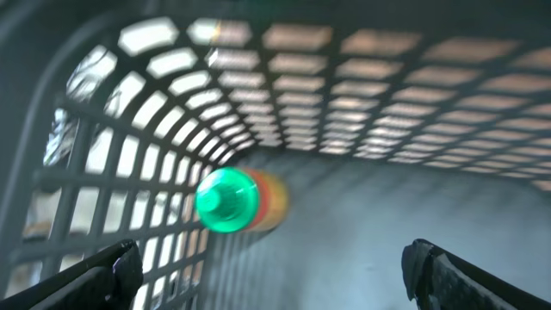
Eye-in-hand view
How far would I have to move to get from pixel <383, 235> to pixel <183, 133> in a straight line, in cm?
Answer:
approx. 23.2 cm
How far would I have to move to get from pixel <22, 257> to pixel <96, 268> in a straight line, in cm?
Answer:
approx. 8.6 cm
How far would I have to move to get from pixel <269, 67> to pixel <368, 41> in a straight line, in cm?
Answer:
approx. 5.7 cm
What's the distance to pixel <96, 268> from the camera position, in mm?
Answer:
approx. 73 mm
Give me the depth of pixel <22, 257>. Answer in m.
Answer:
approx. 0.125 m
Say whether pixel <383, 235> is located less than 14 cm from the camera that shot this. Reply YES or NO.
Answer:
NO
